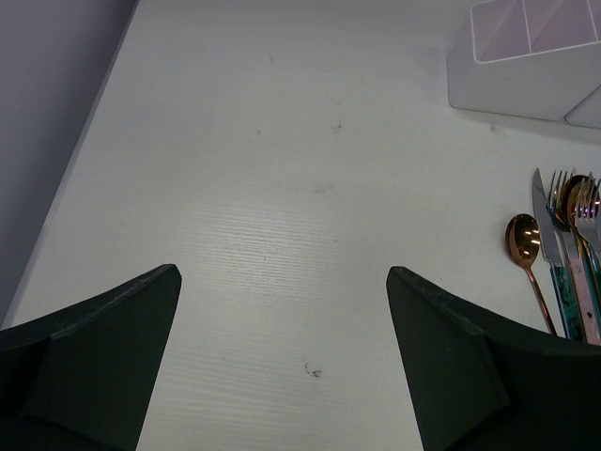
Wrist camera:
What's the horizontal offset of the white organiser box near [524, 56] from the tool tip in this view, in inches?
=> Right: 9.3 inches
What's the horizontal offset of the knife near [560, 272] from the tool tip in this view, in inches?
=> Right: 10.8 inches
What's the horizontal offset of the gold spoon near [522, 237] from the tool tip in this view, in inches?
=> Right: 9.1 inches
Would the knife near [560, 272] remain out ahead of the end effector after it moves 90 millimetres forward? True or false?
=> True
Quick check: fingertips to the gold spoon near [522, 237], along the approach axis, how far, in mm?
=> 146 millimetres
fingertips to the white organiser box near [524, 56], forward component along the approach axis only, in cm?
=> 29.1 centimetres
